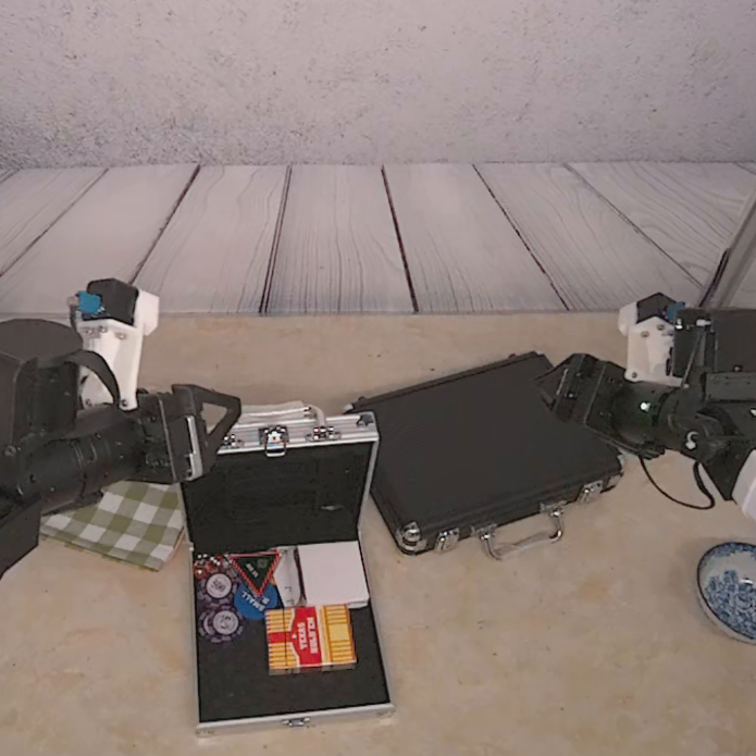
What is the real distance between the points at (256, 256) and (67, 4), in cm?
41.3
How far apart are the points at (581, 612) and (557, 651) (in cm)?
6.1
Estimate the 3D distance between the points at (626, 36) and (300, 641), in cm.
77.6
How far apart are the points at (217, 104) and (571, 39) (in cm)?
42.4
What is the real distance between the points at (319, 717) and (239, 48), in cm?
74.7
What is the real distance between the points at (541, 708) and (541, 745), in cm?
3.9
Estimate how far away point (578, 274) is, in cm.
122.5
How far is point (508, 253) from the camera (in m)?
1.191
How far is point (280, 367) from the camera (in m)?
1.188
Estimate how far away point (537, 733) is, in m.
0.850
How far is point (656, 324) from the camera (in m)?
0.770
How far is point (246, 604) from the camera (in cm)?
91.8
